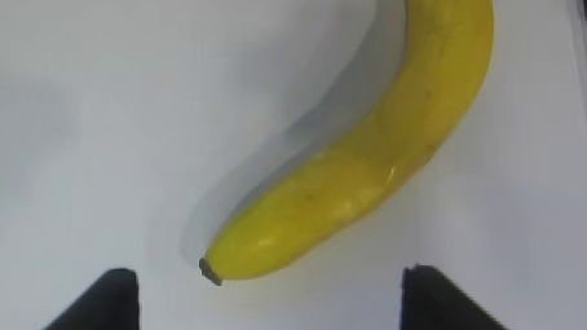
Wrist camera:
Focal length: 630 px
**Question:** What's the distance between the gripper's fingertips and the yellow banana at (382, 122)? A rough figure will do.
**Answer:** 0.17 m

